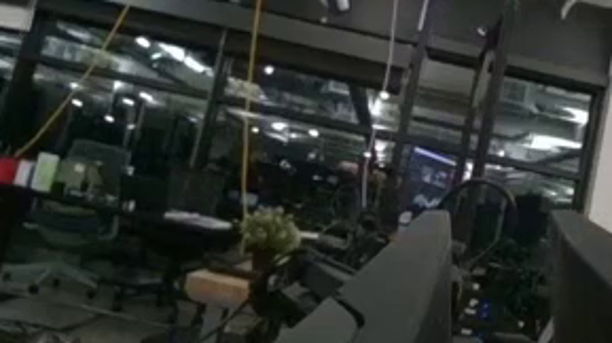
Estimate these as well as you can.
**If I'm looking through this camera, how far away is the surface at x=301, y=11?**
Approximately 463.1 centimetres

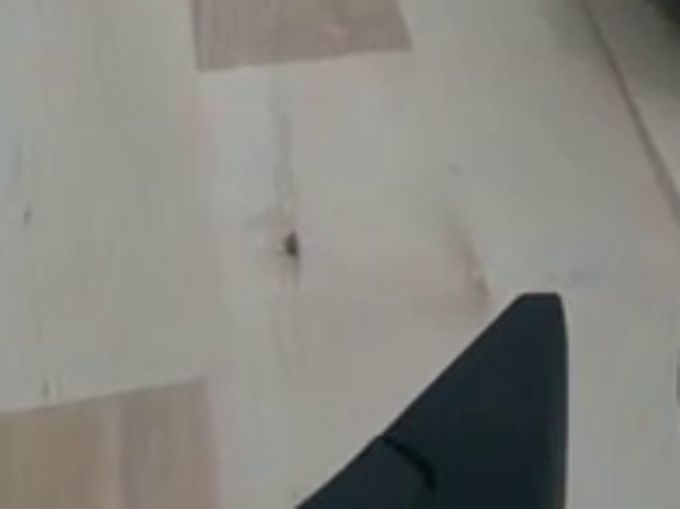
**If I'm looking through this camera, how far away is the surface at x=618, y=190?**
Approximately 22.1 centimetres

